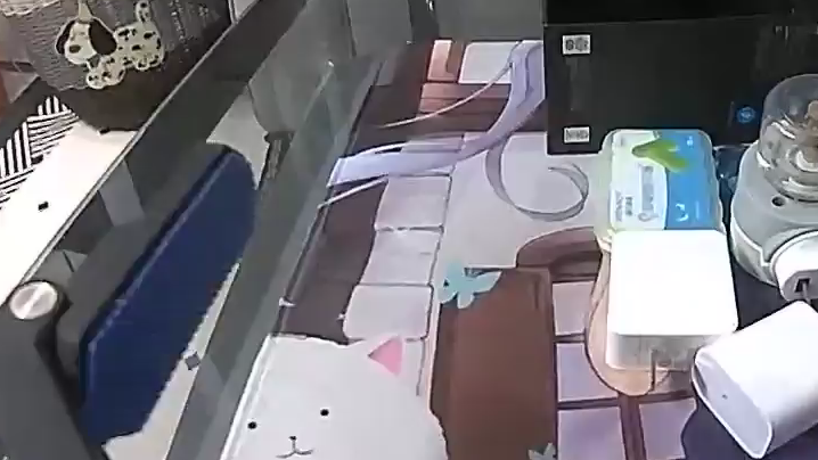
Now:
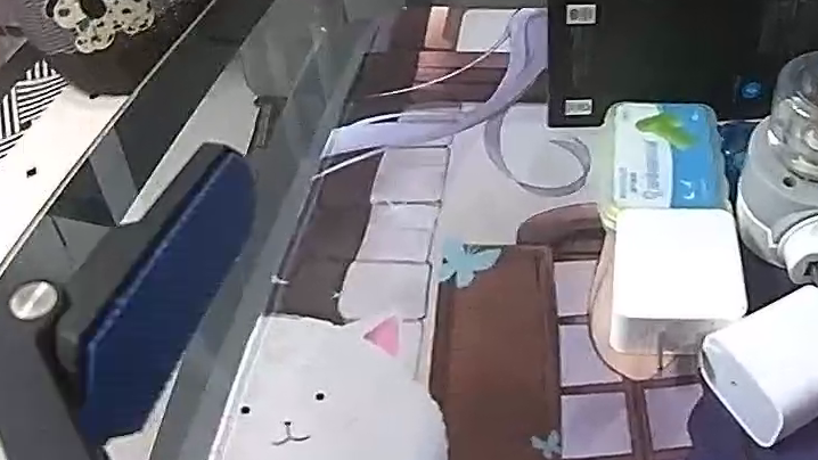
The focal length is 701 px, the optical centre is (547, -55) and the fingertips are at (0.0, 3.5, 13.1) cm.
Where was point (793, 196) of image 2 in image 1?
[783, 215]
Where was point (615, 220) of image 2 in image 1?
[611, 242]
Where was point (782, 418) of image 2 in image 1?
[771, 430]
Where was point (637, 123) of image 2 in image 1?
[633, 149]
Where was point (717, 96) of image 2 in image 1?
[712, 121]
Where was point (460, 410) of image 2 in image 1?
[460, 425]
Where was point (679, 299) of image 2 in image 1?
[672, 316]
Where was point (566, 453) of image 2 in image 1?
out of view
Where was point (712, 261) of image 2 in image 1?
[705, 279]
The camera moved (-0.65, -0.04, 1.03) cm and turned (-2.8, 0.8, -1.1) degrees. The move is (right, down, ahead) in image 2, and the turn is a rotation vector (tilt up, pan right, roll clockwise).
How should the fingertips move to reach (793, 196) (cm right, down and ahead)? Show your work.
In image 1: (783, 215)
Lens distortion: large, but it mostly cancels out here
Without the rotation = (783, 215) rotated by (2.8, -0.8, 1.1) degrees = (763, 180)
Shift in x = 763 - 793 = -30 px
Pixels from centre = 763 - 547 = 216 px
Depth = (focal length * move right - pixels from centre * move ahead) / shift = (701 * (-0.65) - 216 * 1.03) / (-30) = (-455.65 - 222.48) / (-30) = -678.13 / (-30) = 22.6 cm
Right of the camera: about 8.7 cm
Down from the camera: about 8.9 cm
From the fingertips = (right, down, depth) - fingertips = (8.7, 8.9, 22.6) - (0.0, 3.5, 13.1) = (8.7, 5.4, 9.5) cm
Between the fingers? no
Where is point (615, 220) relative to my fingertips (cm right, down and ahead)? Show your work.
In image 1: (611, 242)
Lens distortion: large, but it mostly cancels out here
Without the rotation = (611, 242) rotated by (2.8, -0.8, 1.1) degrees = (595, 203)
Shift in x = 595 - 615 = -20 px
Pixels from centre = 595 - 547 = 48 px
Depth = (focal length * move right - pixels from centre * move ahead) / shift = (701 * (-0.65) - 48 * 1.03) / (-20) = (-455.65 - 49.44) / (-20) = -505.09 / (-20) = 25.3 cm
Right of the camera: about 2.6 cm
Down from the camera: about 10.5 cm
From the fingertips = (right, down, depth) - fingertips = (2.6, 10.5, 25.3) - (0.0, 3.5, 13.1) = (2.6, 7.0, 12.2) cm
Between the fingers? no
